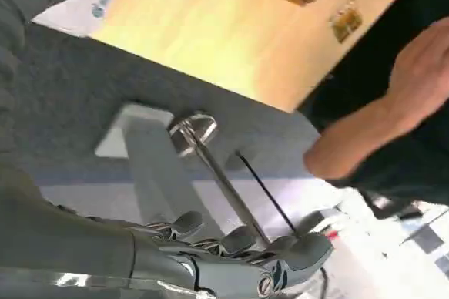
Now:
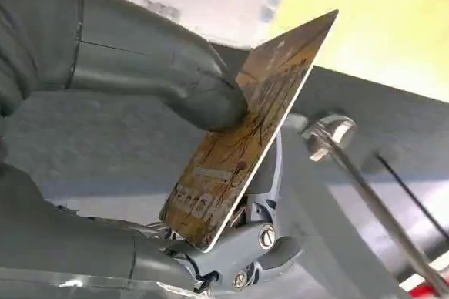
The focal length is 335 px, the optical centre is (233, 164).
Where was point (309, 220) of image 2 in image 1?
[170, 209]
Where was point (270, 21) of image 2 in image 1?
[100, 17]
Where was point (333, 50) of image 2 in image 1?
[165, 49]
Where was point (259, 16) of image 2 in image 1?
[91, 11]
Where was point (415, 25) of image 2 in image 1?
[230, 39]
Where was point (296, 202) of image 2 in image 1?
[159, 193]
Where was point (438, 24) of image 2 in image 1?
[248, 41]
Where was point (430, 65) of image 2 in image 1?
[246, 73]
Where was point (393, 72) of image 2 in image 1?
[218, 74]
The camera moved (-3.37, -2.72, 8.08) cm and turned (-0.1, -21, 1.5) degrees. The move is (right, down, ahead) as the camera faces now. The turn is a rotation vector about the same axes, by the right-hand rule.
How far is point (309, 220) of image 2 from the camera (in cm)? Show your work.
Match in image 1: (170, 209)
Lens distortion: small
Corrected for the turn = (170, 209) rotated by (0.1, 21, -1.5) degrees = (295, 208)
Disparity in x = 295 − 309 = -14 px
Pixels from centre = 295 − 233 = 62 px
Depth = (focal length × move right − pixels from centre × move ahead) / disparity = (335 × (-3.37) − 62 × 8.08) / (-14) = (-1128.95 − 500.96) / (-14) = -1629.91 / (-14) = 116.4 cm
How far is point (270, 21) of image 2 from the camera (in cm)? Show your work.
Match in image 1: (100, 17)
Lens distortion: small
Corrected for the turn = (100, 17) rotated by (0.1, 21, -1.5) degrees = (226, 29)
Disparity in x = 226 − 270 = -44 px
Pixels from centre = 226 − 233 = -7 px
Depth = (focal length × move right − pixels from centre × move ahead) / disparity = (335 × (-3.37) − (-7) × 8.08) / (-44) = (-1128.95 − (-56.56)) / (-44) = -1072.39 / (-44) = 24.4 cm
